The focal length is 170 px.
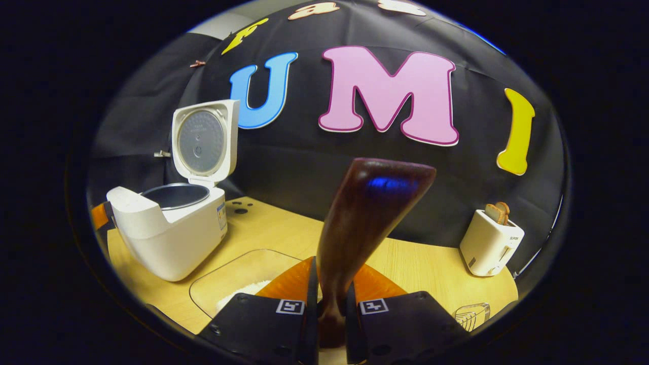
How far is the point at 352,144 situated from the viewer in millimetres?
424

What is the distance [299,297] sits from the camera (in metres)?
0.073

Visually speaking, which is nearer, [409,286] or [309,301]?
[309,301]

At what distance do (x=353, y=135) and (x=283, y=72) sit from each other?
33.7 centimetres

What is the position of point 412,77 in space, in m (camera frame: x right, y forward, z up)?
(0.221, 0.277, 0.317)

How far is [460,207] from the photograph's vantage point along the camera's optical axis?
1.200 ft

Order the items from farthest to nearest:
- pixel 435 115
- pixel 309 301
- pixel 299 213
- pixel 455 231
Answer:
1. pixel 299 213
2. pixel 455 231
3. pixel 435 115
4. pixel 309 301

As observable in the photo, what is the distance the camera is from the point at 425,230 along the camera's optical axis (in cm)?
44.5

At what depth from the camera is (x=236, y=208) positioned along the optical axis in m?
0.612

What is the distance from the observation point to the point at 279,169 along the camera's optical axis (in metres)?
0.553

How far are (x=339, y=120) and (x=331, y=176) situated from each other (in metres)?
0.191

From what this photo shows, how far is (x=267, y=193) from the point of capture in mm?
640

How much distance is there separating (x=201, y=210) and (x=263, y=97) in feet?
1.440

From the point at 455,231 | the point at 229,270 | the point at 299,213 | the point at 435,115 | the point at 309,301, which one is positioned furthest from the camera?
the point at 299,213

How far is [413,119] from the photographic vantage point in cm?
32.8

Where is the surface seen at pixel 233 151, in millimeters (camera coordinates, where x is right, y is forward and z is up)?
(-222, 338, 97)

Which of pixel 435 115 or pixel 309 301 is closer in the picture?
pixel 309 301

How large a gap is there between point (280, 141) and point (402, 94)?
39.9cm

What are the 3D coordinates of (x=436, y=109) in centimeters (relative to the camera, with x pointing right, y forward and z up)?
(27.7, 28.9, 22.1)

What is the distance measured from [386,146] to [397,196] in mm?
387

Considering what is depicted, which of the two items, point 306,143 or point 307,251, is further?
point 306,143

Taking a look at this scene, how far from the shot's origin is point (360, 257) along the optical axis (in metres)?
0.062

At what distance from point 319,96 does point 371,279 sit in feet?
1.553
